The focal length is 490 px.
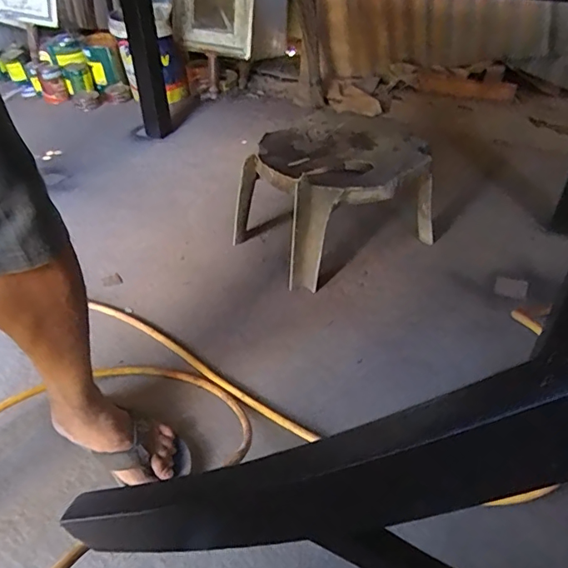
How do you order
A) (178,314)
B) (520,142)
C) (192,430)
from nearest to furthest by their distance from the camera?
(192,430), (178,314), (520,142)

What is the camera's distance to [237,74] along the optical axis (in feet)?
7.045

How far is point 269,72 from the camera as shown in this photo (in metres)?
2.122

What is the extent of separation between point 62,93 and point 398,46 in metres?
1.388

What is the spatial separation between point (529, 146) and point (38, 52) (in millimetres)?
1938

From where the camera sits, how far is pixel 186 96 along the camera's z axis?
79.03 inches

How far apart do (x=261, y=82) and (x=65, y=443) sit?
1.757 metres

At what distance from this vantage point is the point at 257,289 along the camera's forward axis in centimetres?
114.2

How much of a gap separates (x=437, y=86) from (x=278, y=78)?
687 mm

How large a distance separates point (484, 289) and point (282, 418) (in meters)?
0.577

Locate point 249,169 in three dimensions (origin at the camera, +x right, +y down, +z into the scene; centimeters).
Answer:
(-8.2, -27.3, 115.9)

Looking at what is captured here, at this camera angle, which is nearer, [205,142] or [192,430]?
[192,430]

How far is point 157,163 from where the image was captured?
5.540 ft

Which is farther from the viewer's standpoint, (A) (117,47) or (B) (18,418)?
(A) (117,47)

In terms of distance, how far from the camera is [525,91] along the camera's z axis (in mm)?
1680

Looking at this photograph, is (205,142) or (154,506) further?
(205,142)

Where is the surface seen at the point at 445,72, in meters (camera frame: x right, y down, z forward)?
(0.594, -0.779, 1.795)

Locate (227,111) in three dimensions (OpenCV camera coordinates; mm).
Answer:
(-228, -700, 1972)

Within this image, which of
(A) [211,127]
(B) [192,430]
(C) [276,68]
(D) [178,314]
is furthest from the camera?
(C) [276,68]

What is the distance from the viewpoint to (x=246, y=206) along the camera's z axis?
123.2 cm

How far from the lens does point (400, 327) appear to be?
1026 mm

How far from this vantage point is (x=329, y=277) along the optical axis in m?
1.239

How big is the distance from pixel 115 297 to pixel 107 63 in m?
1.382
